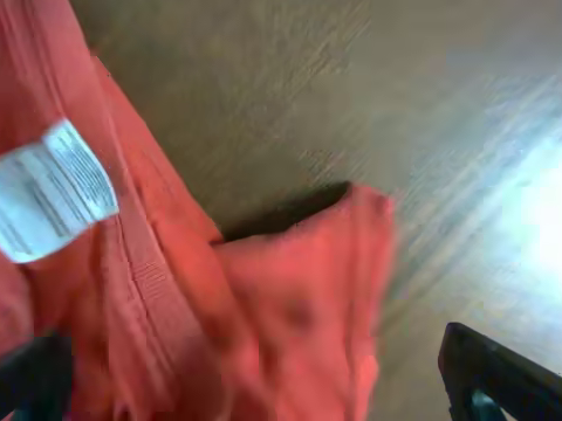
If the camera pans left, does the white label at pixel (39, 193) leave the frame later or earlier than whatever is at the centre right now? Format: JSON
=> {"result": "later"}
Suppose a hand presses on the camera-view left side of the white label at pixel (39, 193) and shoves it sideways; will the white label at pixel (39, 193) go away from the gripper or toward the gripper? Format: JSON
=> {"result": "toward the gripper"}
